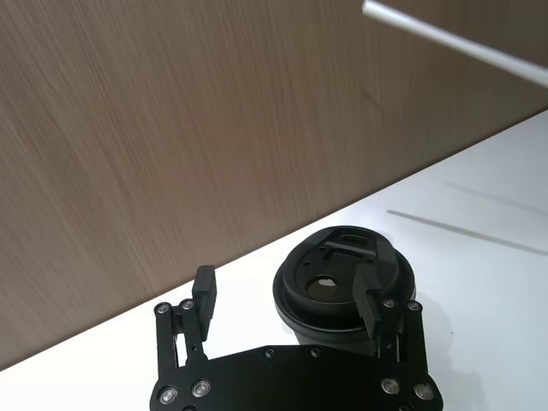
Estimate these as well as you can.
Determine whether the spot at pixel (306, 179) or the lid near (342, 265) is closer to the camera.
lid near (342, 265)
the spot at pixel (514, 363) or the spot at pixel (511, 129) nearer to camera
spot at pixel (514, 363)
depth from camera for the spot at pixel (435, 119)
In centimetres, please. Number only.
50
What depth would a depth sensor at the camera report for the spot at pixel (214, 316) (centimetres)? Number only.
35
